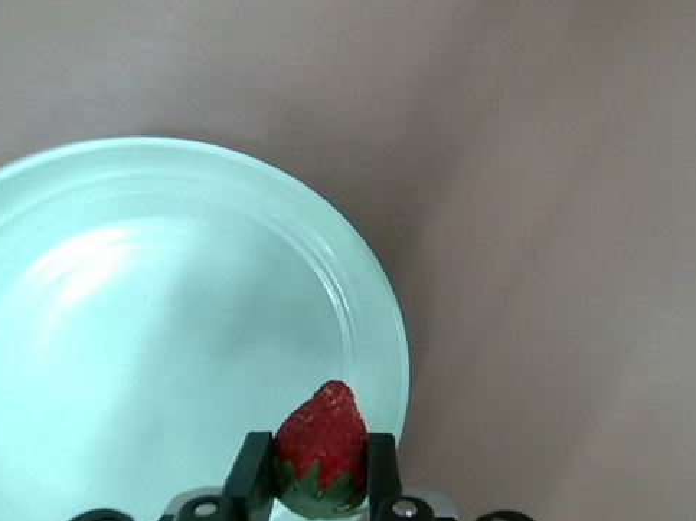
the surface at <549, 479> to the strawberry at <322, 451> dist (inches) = 7.7
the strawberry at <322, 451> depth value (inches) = 5.8
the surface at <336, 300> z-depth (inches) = 9.4
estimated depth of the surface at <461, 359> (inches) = 10.5
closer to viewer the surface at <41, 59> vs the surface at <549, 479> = surface at <41, 59>
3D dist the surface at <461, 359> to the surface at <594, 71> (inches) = 5.8
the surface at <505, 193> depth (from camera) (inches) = 10.1
